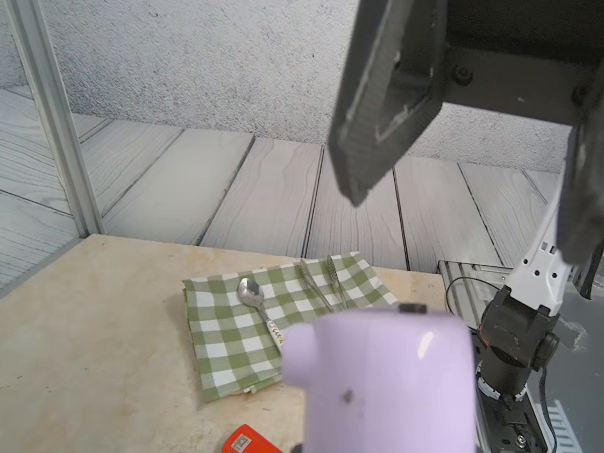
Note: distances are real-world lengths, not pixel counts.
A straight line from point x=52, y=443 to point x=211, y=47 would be 0.556 meters long.
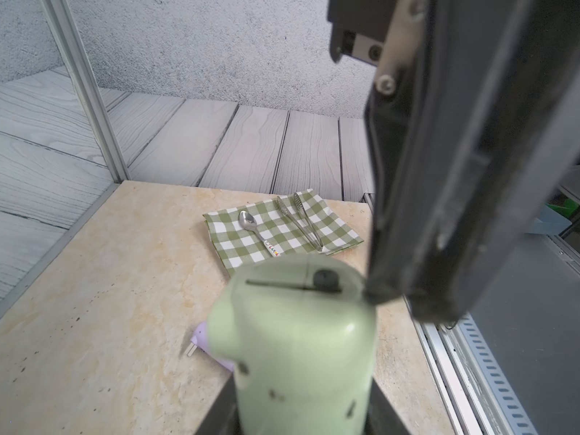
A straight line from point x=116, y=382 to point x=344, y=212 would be 0.569 meters long.
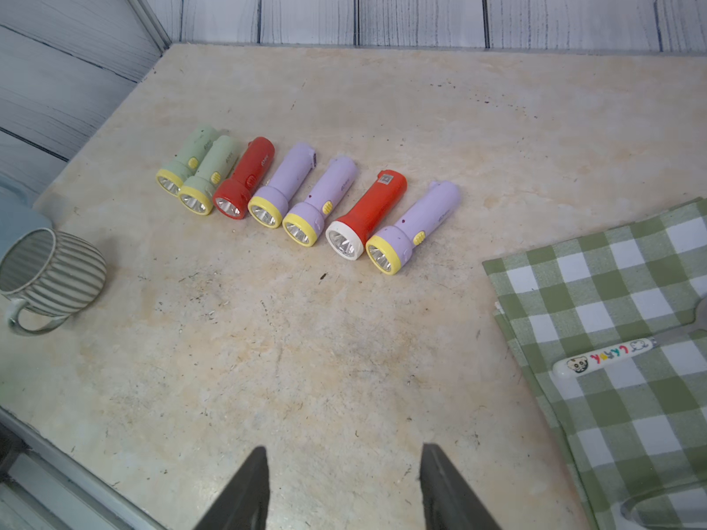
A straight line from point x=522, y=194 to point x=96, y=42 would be 0.830 meters long.
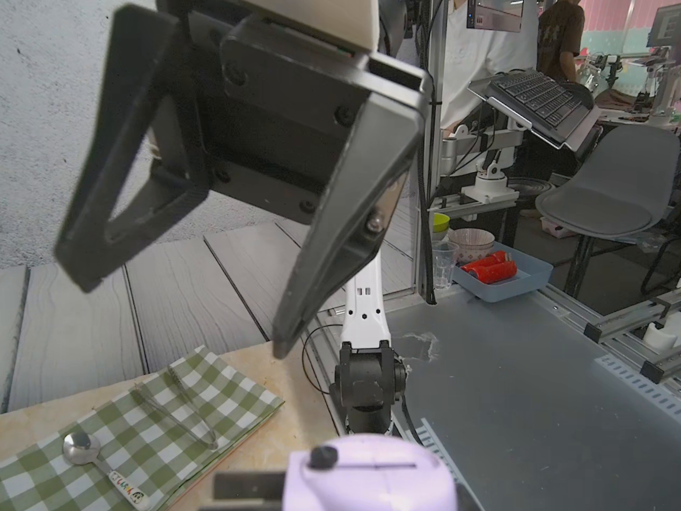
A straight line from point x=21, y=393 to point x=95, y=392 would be 0.142 meters long.
